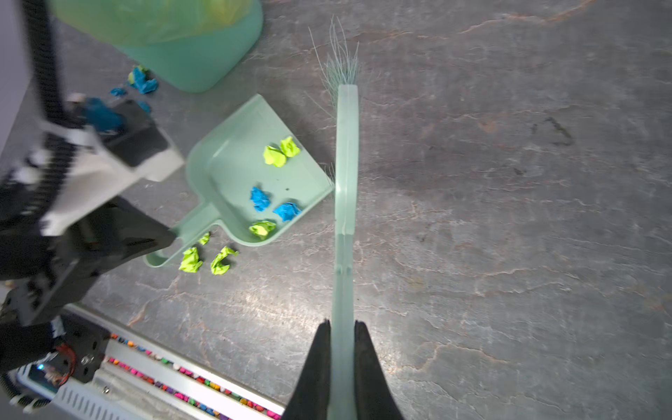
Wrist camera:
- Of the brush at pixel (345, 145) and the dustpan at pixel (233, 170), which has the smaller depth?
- the brush
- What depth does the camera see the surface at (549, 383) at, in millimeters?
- about 264 millimetres
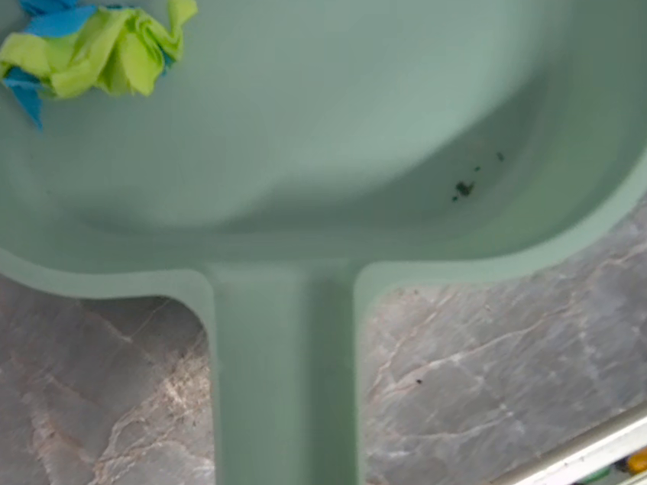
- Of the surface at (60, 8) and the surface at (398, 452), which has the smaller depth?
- the surface at (60, 8)
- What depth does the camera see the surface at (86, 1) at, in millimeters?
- about 112 millimetres
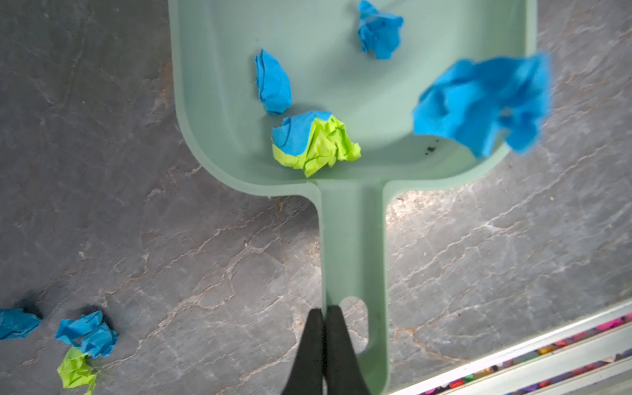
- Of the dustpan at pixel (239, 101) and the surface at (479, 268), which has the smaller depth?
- the dustpan at pixel (239, 101)
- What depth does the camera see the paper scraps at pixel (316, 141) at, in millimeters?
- about 107 millimetres
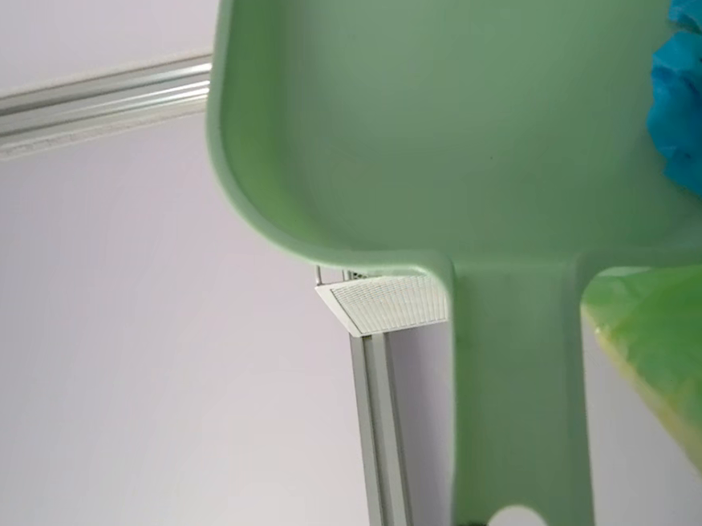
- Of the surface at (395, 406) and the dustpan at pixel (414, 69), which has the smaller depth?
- the dustpan at pixel (414, 69)
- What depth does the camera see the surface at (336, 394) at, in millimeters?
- about 490 millimetres
